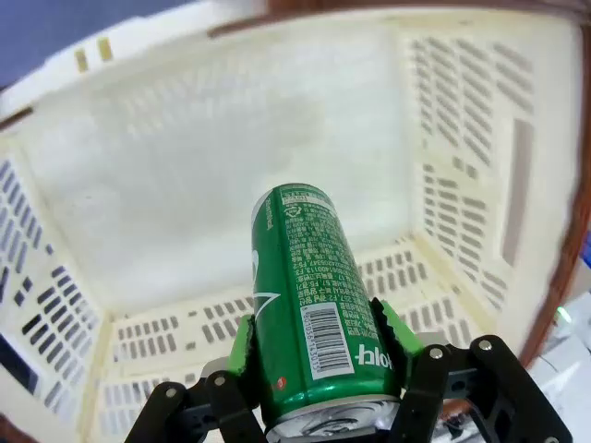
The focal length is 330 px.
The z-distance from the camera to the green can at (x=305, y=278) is 128 millimetres.
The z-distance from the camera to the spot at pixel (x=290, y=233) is 149 millimetres.
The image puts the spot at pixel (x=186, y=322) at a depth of 323 millimetres.
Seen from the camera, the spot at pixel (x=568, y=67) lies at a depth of 99 millimetres.
